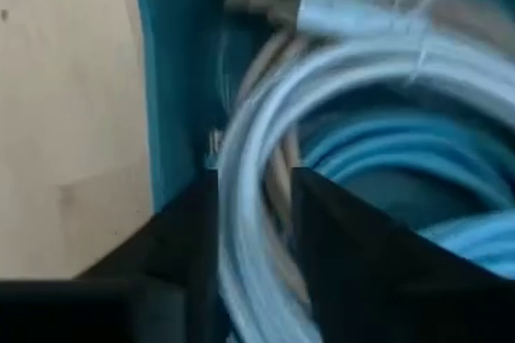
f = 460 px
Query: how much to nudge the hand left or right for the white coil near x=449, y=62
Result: 7.0 centimeters to the right
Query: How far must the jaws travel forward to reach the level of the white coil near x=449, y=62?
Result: About 5.2 centimeters
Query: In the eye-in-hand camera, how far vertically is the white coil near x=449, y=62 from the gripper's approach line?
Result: 1.7 centimeters up
